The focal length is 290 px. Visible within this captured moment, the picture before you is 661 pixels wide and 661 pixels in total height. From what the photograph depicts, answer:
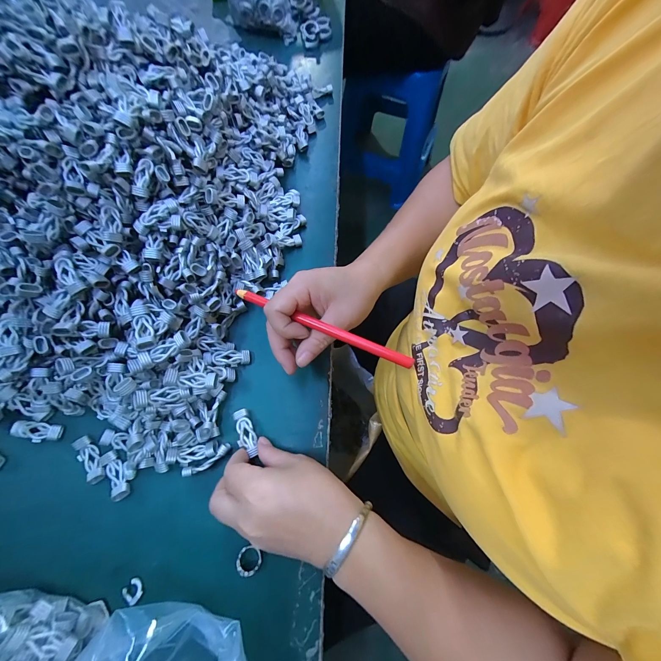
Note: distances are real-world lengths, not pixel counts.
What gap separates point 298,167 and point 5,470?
466 millimetres

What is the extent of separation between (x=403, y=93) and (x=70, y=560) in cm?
123.9

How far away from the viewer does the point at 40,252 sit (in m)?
0.271

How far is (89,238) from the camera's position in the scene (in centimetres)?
27.4

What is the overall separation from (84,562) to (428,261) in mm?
393

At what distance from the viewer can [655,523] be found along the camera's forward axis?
0.094 metres

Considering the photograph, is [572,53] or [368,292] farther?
[368,292]

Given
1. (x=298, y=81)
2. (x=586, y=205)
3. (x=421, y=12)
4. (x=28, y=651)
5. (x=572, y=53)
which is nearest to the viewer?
(x=586, y=205)

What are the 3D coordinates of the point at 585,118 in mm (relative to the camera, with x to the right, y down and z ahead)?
(125, -104, 140)

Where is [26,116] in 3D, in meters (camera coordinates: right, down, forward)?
(-0.270, -0.190, 0.254)

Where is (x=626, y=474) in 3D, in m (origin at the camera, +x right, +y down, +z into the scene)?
(0.109, 0.053, 0.105)

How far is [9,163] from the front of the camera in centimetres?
27.3

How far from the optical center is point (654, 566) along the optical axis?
0.092m

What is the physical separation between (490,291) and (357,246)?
1.357m

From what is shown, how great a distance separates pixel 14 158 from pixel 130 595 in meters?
0.405

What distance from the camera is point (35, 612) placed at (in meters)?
0.215

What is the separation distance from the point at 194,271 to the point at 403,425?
279 mm

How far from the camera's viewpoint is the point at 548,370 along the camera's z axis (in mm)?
153

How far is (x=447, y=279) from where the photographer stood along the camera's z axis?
0.215 m

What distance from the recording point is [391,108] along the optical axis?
120.2 cm

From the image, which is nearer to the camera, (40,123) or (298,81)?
(40,123)

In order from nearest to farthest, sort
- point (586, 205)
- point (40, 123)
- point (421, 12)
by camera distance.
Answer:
point (586, 205), point (40, 123), point (421, 12)

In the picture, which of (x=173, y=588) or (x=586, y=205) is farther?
(x=173, y=588)
